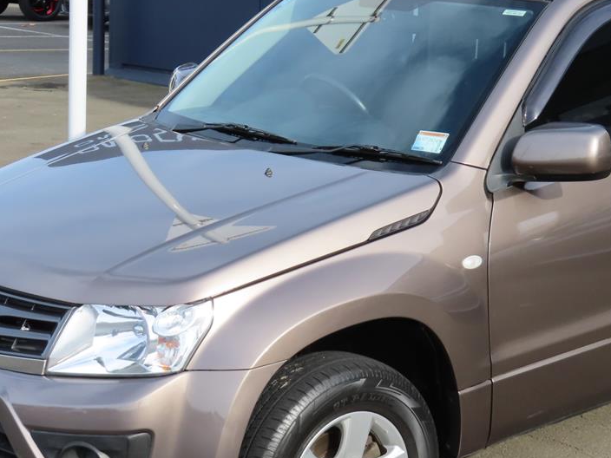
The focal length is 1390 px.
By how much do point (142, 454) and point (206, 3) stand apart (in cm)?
1224

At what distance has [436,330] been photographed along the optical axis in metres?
4.09

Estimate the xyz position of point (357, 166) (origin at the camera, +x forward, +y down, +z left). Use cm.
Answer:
(437, -19, -16)

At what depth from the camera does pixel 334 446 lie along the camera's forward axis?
4.02 meters

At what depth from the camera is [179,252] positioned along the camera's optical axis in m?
3.86

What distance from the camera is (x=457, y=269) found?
413 cm

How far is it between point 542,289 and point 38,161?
71.7 inches

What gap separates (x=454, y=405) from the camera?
4238 millimetres

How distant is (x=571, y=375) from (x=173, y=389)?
1499 millimetres

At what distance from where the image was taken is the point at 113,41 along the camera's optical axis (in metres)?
16.8

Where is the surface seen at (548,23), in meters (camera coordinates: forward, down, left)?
(4.54, -0.67, -0.80)

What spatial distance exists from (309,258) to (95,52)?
13.5 metres

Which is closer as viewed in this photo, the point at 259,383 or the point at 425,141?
the point at 259,383

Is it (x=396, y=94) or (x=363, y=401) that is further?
(x=396, y=94)

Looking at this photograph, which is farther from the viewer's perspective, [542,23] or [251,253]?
[542,23]

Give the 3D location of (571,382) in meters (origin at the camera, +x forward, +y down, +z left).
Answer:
(4.53, 0.51, -0.88)

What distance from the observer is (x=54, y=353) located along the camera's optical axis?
3751mm

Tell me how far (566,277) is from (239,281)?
1.21m

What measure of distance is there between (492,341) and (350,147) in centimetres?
79

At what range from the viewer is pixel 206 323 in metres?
3.69

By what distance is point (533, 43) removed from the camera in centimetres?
448
